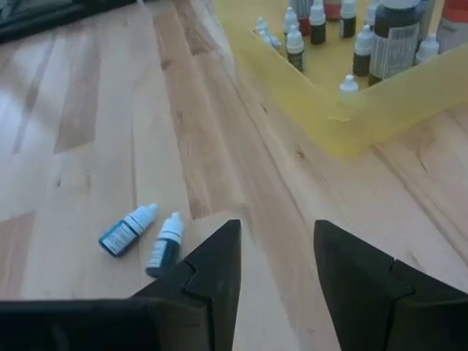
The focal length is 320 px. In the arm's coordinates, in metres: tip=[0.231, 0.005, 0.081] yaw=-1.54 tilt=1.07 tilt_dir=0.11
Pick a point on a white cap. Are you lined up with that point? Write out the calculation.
White cap: at (365, 43)
Where the gripper would land if lowered straight down: (293, 320)
Gap right in the image ~ 0.091 m
Gap up in the image ~ 0.234 m
Image right, in the arm's axes = (cos(yaw), sin(yaw)) = (cos(-1.54), sin(-1.54)) = (0.031, -1.000)
Image up, in the arm's axes = (-sin(yaw), cos(yaw)) = (1.000, 0.031)
Move = gap right * image right + gap up * image up = 0.091 * (0.031, -1.000) + 0.234 * (1.000, 0.031) = (0.237, -0.084) m
Target = tip + move = (0.231, 0.005) + (0.237, -0.084) = (0.468, -0.079) m
Length of the move = sqrt(0.237**2 + (-0.084)**2) = 0.251 m
Lined up (within 0.02 m)? 0.251 >= 0.02, so no
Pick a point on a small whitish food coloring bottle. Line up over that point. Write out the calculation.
Small whitish food coloring bottle: at (295, 45)
Where the gripper would land if lowered straight down: (293, 320)
Gap right in the image ~ 0.028 m
Gap up in the image ~ 0.258 m
Image right, in the arm's axes = (cos(yaw), sin(yaw)) = (cos(-1.54), sin(-1.54)) = (0.031, -1.000)
Image up, in the arm's axes = (-sin(yaw), cos(yaw)) = (1.000, 0.031)
Move = gap right * image right + gap up * image up = 0.028 * (0.031, -1.000) + 0.258 * (1.000, 0.031) = (0.259, -0.020) m
Target = tip + move = (0.231, 0.005) + (0.259, -0.020) = (0.490, -0.015) m
Length of the move = sqrt(0.259**2 + (-0.020)**2) = 0.260 m
Lined up before the move (within 0.02 m)? 0.260 >= 0.02, so no
